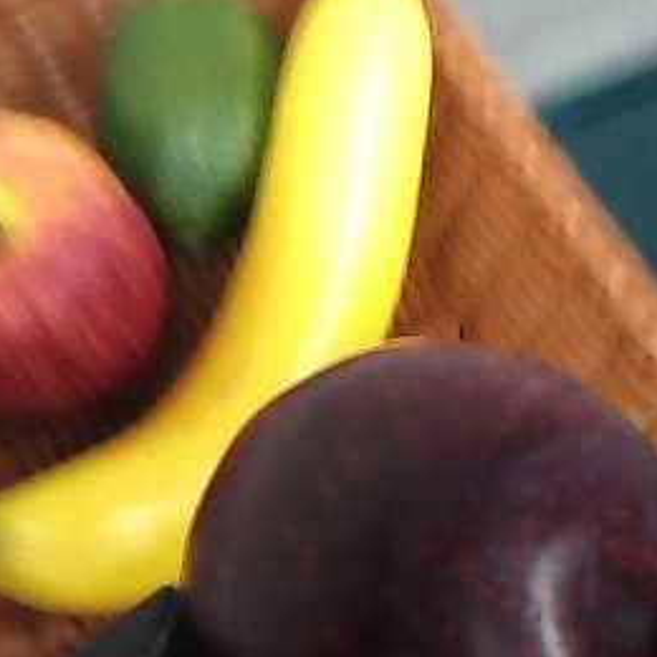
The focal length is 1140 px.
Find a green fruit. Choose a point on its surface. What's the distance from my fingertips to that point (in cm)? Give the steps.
Where the fingertips would meet: pixel (447, 615), depth: about 12.3 cm
Green fruit: pixel (188, 109), depth: about 30.1 cm
Forward = object depth - fingertip depth = 30.1 - 12.3 = 17.8 cm
Right of the fingertips: about -6.7 cm
Down from the fingertips: about -9.0 cm
Total distance = sqrt(forward^2 + right^2 + down^2) = sqrt(17.8^2 + (-6.7)^2 + (-9.0)^2) = 21.0 cm
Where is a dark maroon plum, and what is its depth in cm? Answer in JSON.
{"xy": [435, 617], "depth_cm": 10.2}
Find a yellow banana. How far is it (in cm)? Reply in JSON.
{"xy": [259, 301], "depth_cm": 28.3}
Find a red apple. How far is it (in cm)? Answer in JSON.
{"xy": [8, 259], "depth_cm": 26.1}
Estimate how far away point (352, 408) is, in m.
0.12
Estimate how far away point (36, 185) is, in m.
0.27
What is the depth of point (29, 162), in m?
0.27
